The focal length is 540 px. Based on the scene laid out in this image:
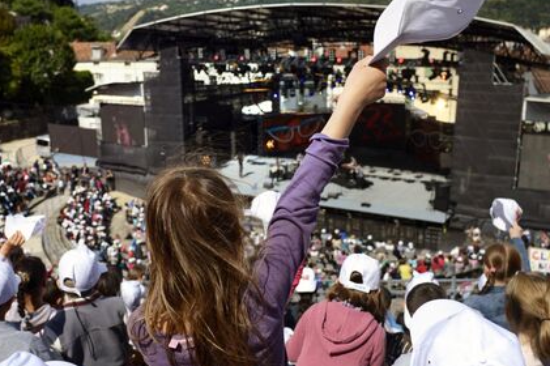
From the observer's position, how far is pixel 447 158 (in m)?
22.1

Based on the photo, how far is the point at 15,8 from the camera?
4512 centimetres

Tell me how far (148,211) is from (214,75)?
69.1ft

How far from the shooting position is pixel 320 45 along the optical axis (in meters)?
21.2

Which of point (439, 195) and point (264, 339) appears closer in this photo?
point (264, 339)

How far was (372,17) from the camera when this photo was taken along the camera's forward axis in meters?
17.5

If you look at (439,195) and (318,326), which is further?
(439,195)

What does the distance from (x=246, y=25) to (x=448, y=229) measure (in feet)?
32.3

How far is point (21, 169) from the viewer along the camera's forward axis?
66.6ft

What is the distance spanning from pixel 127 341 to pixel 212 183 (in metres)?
1.91

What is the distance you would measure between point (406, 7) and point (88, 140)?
23.5 meters

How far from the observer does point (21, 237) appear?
10.6 ft

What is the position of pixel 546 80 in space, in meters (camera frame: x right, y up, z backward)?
(13.40, 5.07, -27.50)

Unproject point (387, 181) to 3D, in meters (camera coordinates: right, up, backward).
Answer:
(4.14, 0.07, -20.29)

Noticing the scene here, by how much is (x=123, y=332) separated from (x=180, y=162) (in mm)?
1701

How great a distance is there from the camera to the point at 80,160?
2323 cm

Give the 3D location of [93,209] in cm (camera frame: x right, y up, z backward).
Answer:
(-581, -86, -1717)

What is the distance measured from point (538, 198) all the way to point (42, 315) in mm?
14533

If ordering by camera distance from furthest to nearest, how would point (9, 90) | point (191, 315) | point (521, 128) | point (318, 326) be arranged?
point (9, 90) > point (521, 128) > point (318, 326) > point (191, 315)

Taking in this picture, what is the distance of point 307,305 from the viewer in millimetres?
4113

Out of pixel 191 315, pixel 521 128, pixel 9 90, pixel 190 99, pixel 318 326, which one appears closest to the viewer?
pixel 191 315

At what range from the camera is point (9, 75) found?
3036 centimetres

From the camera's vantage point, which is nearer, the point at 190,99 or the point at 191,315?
the point at 191,315
